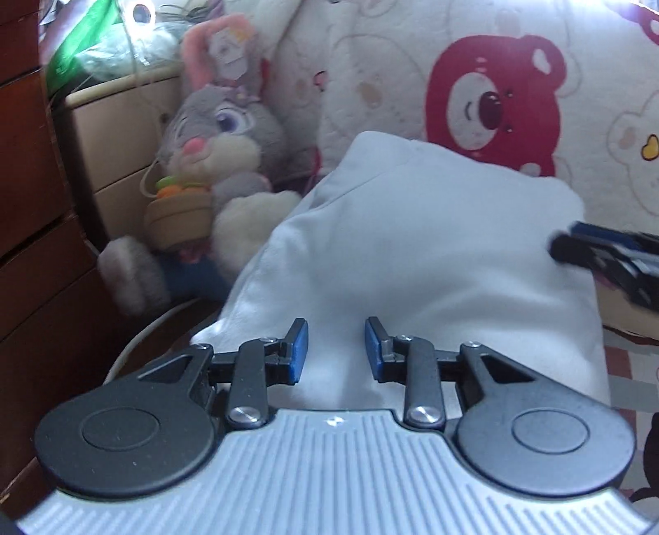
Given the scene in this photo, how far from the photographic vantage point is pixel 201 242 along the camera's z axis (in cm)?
35.1

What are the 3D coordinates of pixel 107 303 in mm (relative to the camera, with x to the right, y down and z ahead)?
(-229, 49, 246)

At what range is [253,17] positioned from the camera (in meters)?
0.418

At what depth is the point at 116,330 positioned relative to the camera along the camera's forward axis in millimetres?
261

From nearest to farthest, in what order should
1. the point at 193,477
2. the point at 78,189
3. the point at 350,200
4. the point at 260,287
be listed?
the point at 193,477 < the point at 260,287 < the point at 350,200 < the point at 78,189

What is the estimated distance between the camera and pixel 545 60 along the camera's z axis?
0.884 ft

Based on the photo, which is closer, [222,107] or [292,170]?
[222,107]

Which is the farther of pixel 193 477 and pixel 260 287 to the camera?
pixel 260 287

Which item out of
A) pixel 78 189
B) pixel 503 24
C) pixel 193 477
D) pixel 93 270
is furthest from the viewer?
pixel 78 189

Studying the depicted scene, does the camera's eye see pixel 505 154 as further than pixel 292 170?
No

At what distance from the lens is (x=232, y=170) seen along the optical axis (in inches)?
15.17

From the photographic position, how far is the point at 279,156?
1.513 ft

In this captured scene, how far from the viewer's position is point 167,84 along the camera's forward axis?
1.351ft

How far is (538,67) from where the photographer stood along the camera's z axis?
0.278m

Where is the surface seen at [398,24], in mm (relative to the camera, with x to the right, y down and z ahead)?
(97, -343, 351)

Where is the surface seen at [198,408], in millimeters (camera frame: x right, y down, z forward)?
(-32, 36, 60)

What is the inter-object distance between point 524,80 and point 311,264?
1.242 feet

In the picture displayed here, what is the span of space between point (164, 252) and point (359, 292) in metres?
0.326

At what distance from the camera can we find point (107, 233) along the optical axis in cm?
41.5

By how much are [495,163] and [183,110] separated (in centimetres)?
46.4

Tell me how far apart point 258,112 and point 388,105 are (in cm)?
20.3

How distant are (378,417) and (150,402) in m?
0.055

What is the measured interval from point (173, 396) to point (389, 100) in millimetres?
457
